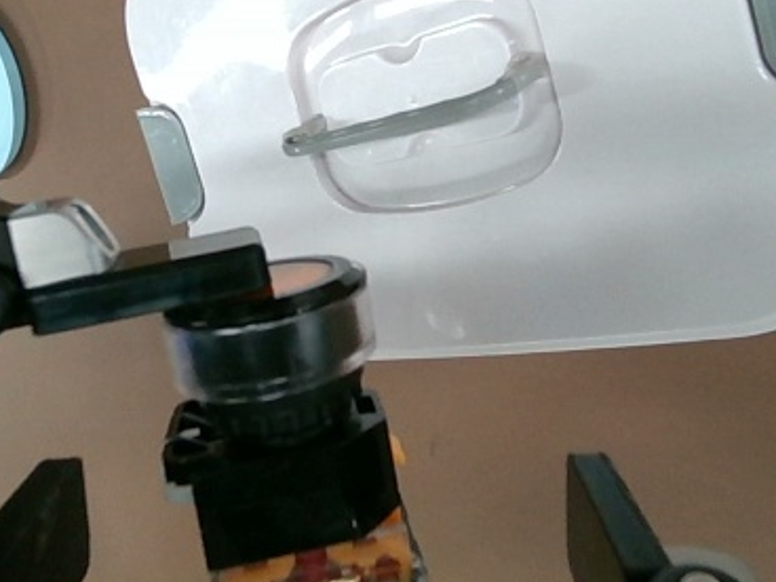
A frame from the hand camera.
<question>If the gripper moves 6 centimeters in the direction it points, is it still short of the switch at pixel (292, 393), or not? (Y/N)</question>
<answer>N.</answer>
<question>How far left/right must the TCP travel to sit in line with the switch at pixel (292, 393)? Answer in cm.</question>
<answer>1.1 centimeters to the left.</answer>
